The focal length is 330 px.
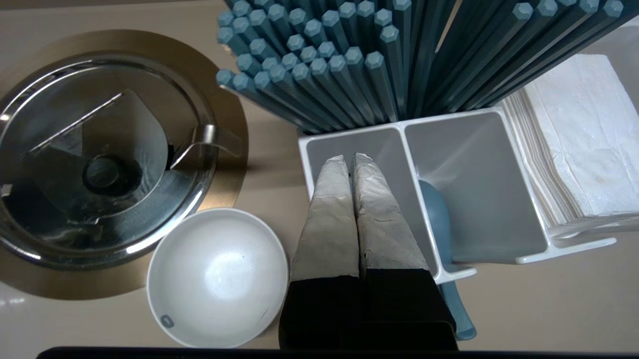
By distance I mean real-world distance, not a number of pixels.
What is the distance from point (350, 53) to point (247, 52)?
42 millimetres

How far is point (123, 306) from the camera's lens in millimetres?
307

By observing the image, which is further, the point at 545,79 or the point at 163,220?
the point at 163,220

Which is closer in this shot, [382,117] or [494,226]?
[382,117]

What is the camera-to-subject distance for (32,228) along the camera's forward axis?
1.036 feet

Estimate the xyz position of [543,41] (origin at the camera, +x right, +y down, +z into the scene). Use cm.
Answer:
(9.9, -6.3, 14.3)

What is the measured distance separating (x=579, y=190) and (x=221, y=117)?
324 mm

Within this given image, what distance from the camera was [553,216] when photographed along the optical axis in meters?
0.21

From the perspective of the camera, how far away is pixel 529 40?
14.8 cm

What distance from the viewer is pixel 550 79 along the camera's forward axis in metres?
0.24

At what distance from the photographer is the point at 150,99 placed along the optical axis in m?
0.36

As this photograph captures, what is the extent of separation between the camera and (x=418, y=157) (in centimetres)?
26.6

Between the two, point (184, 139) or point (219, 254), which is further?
point (184, 139)

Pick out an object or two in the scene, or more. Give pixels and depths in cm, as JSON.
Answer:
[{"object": "white organizer", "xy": [401, 131], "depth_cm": 21.2}, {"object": "blue spoon", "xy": [440, 219], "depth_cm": 26.6}, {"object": "small white bowl", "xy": [216, 276], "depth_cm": 29.6}]

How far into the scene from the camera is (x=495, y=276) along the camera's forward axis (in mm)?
339

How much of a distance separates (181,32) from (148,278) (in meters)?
0.29

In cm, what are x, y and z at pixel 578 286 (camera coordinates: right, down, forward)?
(27.4, 11.1, 34.2)

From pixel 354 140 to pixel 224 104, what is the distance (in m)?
0.20
